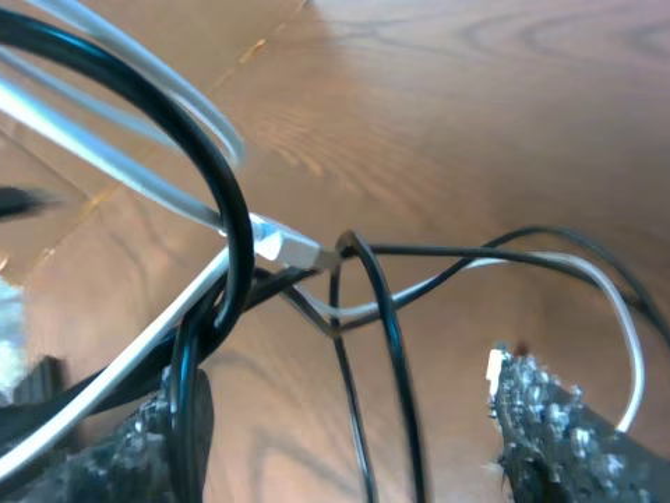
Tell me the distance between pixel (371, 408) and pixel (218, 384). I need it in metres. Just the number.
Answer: 0.161
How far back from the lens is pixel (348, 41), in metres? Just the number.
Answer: 0.698
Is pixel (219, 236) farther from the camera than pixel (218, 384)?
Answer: Yes
